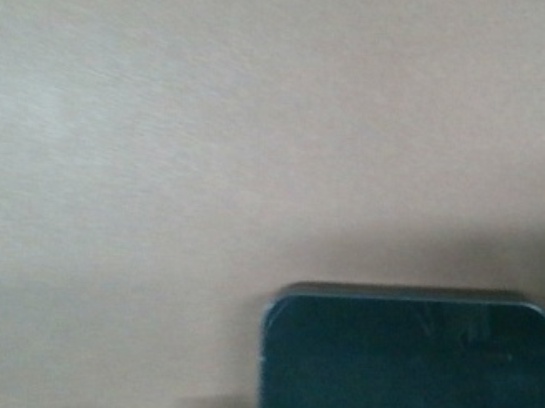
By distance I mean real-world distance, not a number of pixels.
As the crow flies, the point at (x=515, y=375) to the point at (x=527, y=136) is 2.4 inches.
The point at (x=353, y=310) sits 6.1 inches from the camera.
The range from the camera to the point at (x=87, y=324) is 7.0 inches.
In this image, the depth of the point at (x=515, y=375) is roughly 5.8 inches.
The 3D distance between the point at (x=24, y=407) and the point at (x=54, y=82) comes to 3.4 inches.
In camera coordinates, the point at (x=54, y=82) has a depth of 7.0 inches.
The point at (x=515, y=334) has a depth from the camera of 5.8 inches.
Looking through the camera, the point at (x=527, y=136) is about 6.3 inches away.
